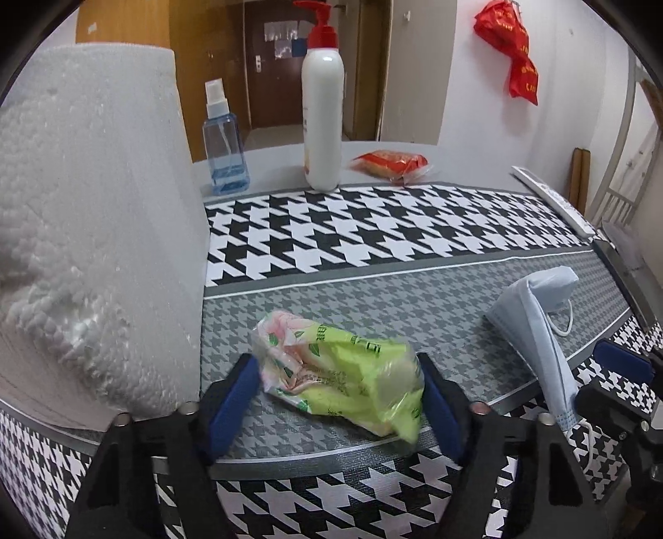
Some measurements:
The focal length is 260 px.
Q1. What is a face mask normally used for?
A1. It is worn over the nose and mouth to help block germs and dust.

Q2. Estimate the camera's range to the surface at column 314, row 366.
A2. 0.103 metres

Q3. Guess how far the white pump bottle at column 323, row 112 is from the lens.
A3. 0.183 metres

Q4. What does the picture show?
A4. A gripper's jaws are around a green and pink packet on a houndstooth-patterned table, with bottles, a face mask, a red packet and a large white roll nearby.

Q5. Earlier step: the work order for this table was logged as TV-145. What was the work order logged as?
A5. The work order was logged as TV-145.

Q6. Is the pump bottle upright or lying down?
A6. The pump bottle is standing upright.

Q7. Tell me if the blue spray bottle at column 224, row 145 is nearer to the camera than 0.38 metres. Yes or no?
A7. Yes

